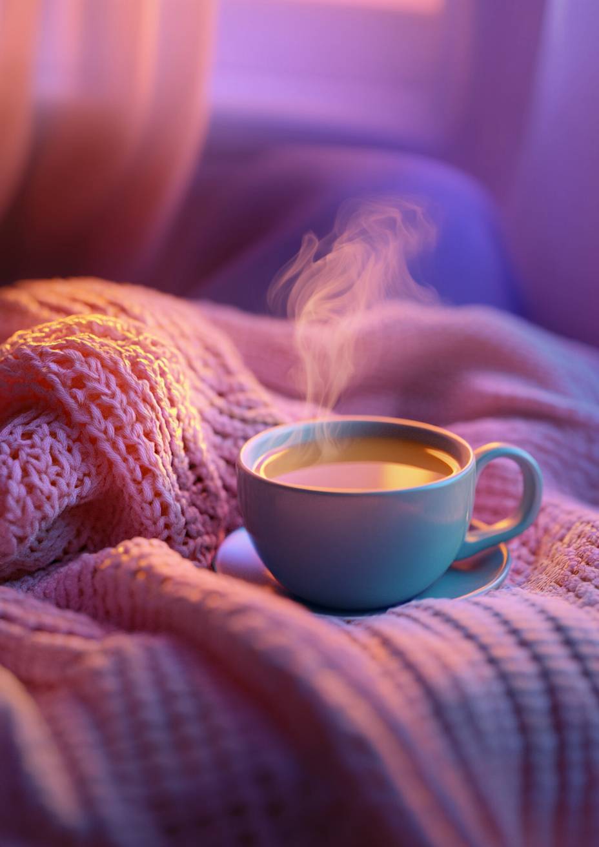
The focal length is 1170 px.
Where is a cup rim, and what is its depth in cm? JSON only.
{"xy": [357, 491], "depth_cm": 44.3}
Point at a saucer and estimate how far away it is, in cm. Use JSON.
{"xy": [443, 587], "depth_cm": 48.3}
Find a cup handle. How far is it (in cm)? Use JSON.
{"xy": [523, 508], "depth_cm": 51.0}
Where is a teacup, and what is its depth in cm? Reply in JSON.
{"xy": [374, 518], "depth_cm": 44.5}
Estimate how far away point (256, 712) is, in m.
0.377
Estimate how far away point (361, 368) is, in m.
0.680
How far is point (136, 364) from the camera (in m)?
0.483
